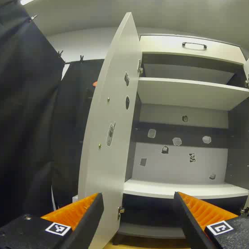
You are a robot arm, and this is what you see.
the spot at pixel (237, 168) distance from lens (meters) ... 0.467
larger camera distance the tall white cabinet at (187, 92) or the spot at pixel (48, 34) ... spot at pixel (48, 34)
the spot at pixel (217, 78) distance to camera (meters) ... 0.589
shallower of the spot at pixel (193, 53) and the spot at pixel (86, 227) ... spot at pixel (86, 227)
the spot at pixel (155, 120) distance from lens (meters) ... 0.733
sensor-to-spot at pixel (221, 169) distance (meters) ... 0.587
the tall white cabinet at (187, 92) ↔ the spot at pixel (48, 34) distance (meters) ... 2.800
